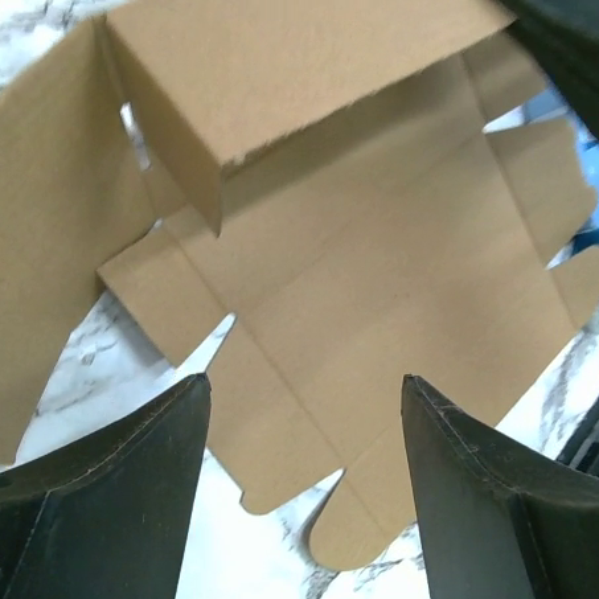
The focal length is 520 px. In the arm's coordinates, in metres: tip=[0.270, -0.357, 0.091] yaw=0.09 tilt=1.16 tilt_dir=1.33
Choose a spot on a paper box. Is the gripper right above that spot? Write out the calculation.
Paper box: at (392, 232)
Where the gripper would land: (198, 397)
Error right in the picture: about 0.093 m
Error up in the picture: about 0.085 m
Picture right, in the arm's axes = (cos(yaw), sin(yaw)) = (cos(0.09), sin(0.09)) = (0.996, 0.090)
Picture up, in the arm's axes = (-sin(yaw), cos(yaw)) = (-0.090, 0.996)
Move = error right * picture right + error up * picture up = 0.093 * (0.996, 0.090) + 0.085 * (-0.090, 0.996) = (0.085, 0.093) m
Goal = tip + move = (0.270, -0.357) + (0.085, 0.093) = (0.355, -0.264) m
Length of the move = sqrt(0.085^2 + 0.093^2) = 0.126 m
Lined up (within 0.02 m)? 0.126 >= 0.02, so no
